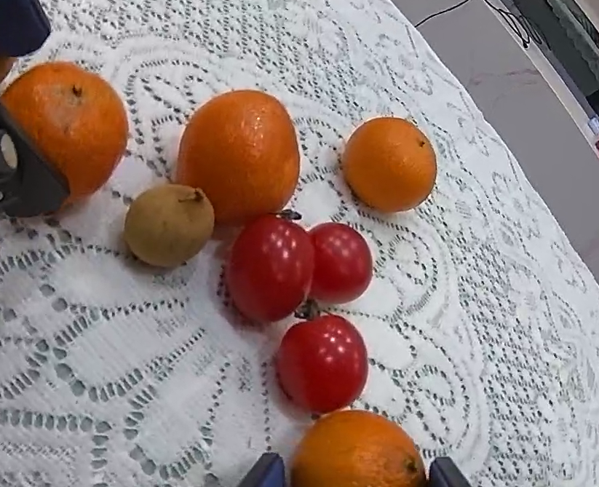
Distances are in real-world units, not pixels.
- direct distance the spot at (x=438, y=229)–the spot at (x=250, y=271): 15.6 centimetres
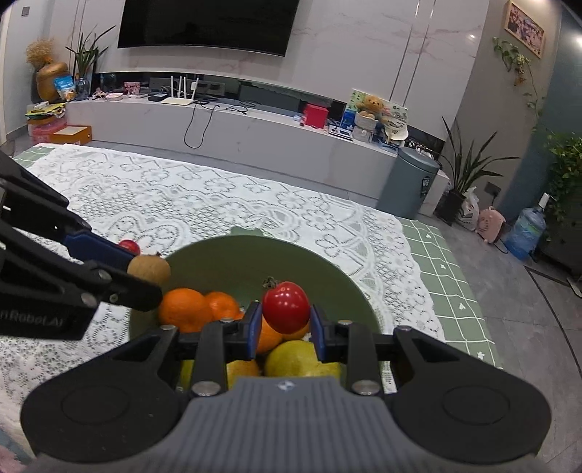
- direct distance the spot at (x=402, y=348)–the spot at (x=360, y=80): 175.9 centimetres
